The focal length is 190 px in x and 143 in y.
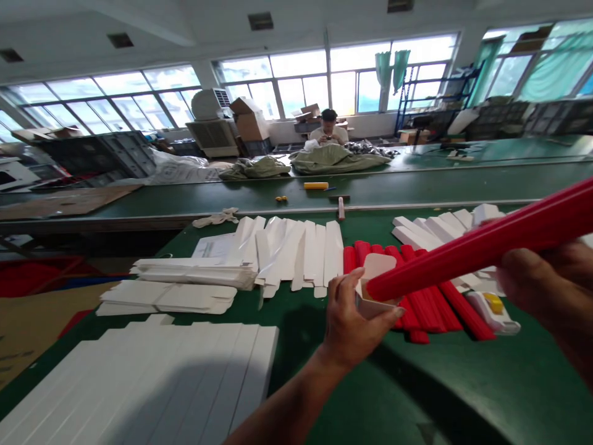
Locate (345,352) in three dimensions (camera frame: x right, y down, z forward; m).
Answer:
(0.058, 0.201, 0.224)

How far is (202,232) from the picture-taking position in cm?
102.4

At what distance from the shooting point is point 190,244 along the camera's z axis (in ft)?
3.116

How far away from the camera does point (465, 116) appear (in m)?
4.875

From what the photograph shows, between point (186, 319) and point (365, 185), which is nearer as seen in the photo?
point (186, 319)

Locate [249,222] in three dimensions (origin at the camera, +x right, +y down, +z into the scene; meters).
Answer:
(-0.224, -0.002, 0.959)

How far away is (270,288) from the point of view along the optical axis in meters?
0.571

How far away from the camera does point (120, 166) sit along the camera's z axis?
254.3 cm

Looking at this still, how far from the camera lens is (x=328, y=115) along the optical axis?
1956mm

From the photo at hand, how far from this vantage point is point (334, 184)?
1.373 meters

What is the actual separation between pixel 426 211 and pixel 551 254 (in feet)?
3.100

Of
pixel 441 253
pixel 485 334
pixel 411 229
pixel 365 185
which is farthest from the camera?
pixel 365 185

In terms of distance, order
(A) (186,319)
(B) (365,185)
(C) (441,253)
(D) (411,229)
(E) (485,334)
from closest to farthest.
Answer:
1. (C) (441,253)
2. (E) (485,334)
3. (A) (186,319)
4. (D) (411,229)
5. (B) (365,185)

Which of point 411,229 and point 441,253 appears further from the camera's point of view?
point 411,229

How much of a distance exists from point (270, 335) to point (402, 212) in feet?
2.864

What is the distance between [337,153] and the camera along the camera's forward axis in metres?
1.546

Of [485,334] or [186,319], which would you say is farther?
[186,319]

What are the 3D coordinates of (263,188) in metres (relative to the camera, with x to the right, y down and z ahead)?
(-0.257, -0.374, 1.571)

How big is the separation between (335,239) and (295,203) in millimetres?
495

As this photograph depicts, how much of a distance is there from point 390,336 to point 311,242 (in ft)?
1.403

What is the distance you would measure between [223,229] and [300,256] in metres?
0.511

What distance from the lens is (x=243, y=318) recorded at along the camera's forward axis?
21.90 inches

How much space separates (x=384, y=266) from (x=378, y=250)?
424 mm
